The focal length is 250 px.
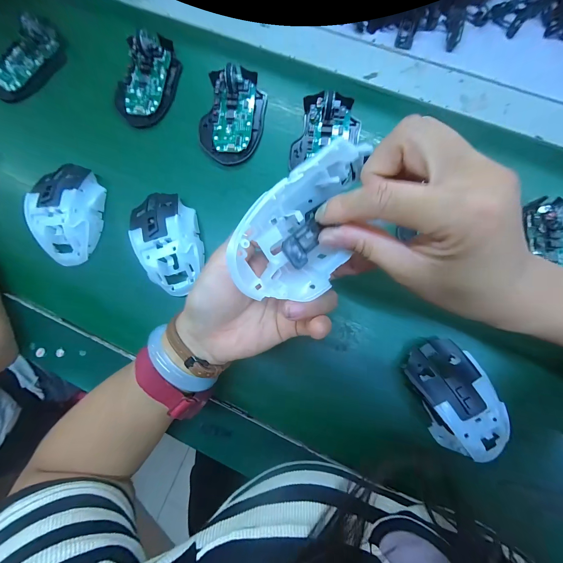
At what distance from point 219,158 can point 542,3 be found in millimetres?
418

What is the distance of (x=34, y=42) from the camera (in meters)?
0.323

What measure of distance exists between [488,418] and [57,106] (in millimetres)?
617

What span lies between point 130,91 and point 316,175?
0.305 metres

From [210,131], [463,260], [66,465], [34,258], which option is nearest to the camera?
[463,260]

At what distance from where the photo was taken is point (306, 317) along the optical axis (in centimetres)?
15.9

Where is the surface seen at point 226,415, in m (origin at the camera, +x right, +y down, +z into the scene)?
(-0.058, 0.142, 0.265)

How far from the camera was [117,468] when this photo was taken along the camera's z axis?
0.219 metres

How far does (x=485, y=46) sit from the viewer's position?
0.302m

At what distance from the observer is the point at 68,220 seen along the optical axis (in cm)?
27.2

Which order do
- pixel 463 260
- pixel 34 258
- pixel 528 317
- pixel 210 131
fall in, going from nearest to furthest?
pixel 463 260, pixel 528 317, pixel 210 131, pixel 34 258

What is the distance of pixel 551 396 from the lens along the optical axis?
249mm

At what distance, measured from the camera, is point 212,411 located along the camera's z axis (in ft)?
0.862

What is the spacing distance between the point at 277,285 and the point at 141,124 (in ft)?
0.997

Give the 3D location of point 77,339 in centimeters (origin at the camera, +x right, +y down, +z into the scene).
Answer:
(-23.0, 6.5, 28.3)

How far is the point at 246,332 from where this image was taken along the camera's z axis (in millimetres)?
184

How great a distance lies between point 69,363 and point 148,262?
0.501ft

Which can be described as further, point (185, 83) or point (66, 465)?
point (185, 83)

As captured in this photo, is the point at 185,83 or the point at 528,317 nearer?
the point at 528,317

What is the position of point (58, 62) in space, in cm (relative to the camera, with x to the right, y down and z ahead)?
(-29.3, -28.8, 33.1)

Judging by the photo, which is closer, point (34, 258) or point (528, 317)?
point (528, 317)

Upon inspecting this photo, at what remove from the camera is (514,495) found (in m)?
0.241

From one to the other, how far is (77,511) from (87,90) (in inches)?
18.11
